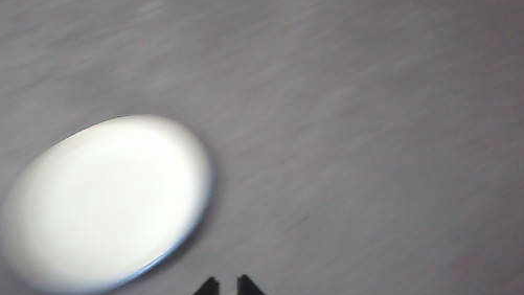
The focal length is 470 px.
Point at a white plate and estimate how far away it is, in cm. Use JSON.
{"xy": [105, 202], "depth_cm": 53.1}
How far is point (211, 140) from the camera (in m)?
0.571
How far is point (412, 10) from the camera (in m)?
0.644
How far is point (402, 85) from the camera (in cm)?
57.1
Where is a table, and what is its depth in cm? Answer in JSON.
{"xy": [385, 118], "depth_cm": 54.5}
